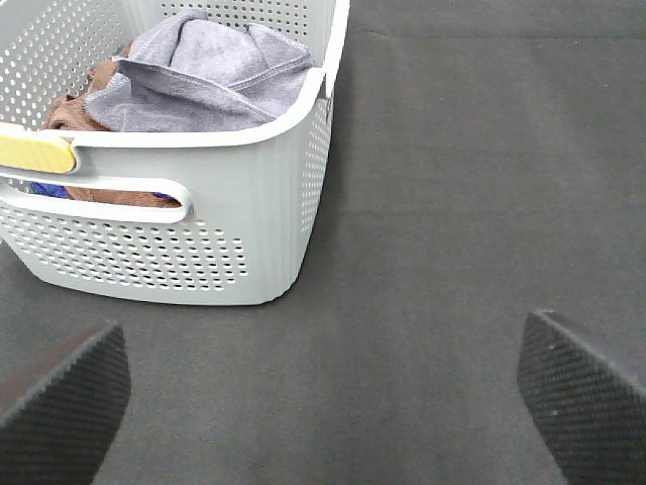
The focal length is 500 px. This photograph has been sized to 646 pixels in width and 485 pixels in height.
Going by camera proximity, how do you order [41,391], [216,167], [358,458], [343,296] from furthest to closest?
[343,296]
[358,458]
[216,167]
[41,391]

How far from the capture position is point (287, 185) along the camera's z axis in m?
0.31

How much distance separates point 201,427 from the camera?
13.81 inches

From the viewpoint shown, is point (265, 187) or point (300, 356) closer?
point (265, 187)

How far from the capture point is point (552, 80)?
61.4 centimetres

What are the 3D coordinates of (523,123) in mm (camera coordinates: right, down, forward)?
(226, -108, 562)

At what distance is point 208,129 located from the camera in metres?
0.46

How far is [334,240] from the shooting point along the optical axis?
456mm

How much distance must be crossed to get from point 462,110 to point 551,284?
238 mm

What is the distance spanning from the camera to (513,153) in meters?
0.53

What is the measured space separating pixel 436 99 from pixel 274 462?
431 mm

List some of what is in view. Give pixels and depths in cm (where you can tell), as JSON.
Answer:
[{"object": "brown cloth", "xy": [97, 87]}, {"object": "bluish-grey towel", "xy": [197, 75]}, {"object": "grey perforated basket", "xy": [202, 243], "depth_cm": 32.9}]

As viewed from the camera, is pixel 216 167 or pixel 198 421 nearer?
pixel 216 167

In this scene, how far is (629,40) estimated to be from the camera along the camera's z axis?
67.2cm

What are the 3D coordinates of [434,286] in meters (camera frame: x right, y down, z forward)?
(0.097, 0.056, 0.425)

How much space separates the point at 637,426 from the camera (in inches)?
3.21

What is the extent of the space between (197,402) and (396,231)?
0.22 metres

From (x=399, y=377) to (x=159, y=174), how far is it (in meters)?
0.23
